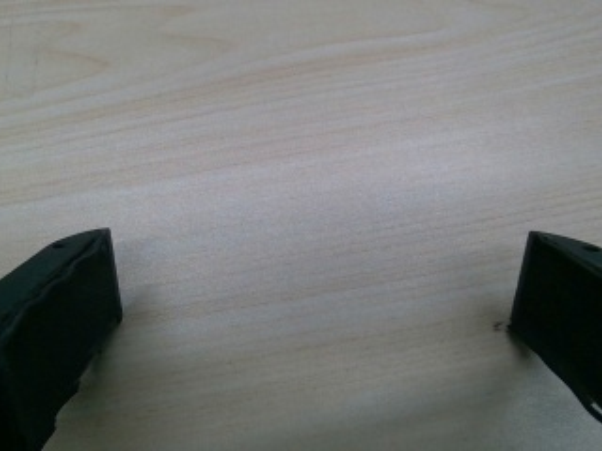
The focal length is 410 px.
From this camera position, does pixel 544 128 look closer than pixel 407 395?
No

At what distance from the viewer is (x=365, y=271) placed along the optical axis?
11.4 cm

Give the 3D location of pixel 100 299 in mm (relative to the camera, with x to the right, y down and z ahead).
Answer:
(-41, 15, 81)

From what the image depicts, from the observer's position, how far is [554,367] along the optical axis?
0.083m

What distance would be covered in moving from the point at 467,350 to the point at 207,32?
0.449ft

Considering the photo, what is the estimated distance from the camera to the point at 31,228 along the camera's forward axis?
115 millimetres

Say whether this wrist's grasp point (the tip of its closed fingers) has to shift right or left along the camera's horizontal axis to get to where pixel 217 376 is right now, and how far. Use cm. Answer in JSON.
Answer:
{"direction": "left", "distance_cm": 2.4}

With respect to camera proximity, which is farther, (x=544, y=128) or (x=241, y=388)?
(x=544, y=128)

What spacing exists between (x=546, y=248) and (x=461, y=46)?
102mm

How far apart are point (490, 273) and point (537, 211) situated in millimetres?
27

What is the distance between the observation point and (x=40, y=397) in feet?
0.203

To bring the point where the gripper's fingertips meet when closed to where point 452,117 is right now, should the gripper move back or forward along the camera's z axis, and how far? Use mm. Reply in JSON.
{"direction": "forward", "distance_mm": 26}

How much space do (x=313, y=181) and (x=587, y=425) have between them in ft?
0.286

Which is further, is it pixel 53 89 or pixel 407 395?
pixel 53 89

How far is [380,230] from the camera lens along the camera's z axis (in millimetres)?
120

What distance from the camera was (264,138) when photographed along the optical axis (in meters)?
0.132

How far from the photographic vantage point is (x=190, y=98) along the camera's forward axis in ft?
0.453

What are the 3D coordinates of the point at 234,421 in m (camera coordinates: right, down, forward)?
(-0.016, 0.047, 0.096)

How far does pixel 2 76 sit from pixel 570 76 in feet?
0.667

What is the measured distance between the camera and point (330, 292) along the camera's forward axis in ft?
0.364

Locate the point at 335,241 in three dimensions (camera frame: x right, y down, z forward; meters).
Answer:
(0.010, 0.005, 0.118)

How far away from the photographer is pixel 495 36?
0.519ft

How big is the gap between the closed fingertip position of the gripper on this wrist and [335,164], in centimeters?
3.2

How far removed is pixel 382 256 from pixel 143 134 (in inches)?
3.34

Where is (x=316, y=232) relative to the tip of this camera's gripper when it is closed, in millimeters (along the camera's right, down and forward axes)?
(1, -6, 4)
